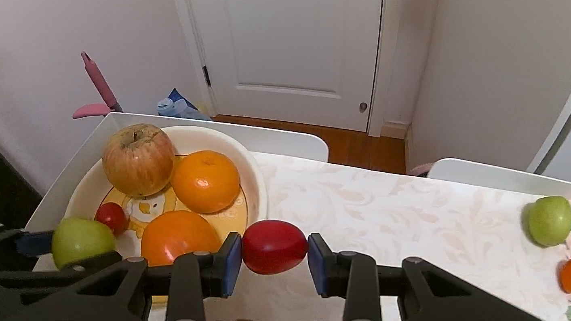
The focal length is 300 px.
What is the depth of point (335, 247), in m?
0.245
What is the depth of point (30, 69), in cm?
55.7
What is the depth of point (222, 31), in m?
1.160
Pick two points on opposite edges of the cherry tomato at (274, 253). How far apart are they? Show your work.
True size ~ 2.6 cm
Edge pixels: (274, 220), (274, 273)
Size in the image = 273 - 220 = 53 px
